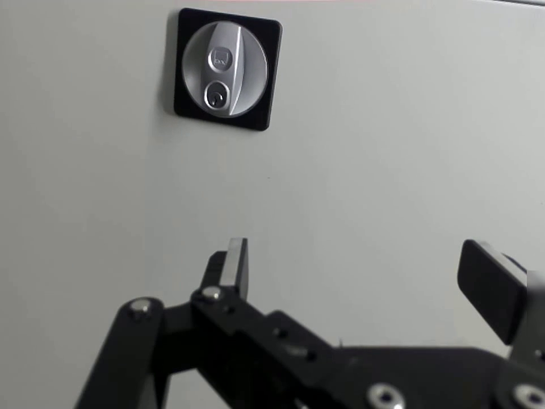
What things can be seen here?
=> Silver knob with a keyhole, black square plate, pale grey panel, black gripper
Is the round silver knob at pixel <252, 59> less than 20 centimetres away from where the picture was taken? Return a boolean.
=> False
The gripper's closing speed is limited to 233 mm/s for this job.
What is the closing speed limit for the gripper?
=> The closing speed limit is 233 mm/s.
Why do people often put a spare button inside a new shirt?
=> It is there so that a lost button can be replaced with a matching one.
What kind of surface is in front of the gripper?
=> It is a smooth, plain, pale grey panel that looks like a cabinet door.
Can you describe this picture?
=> A black robot gripper with open fingers is in front of a plain pale grey panel that has a round silver knob on a black square plate.
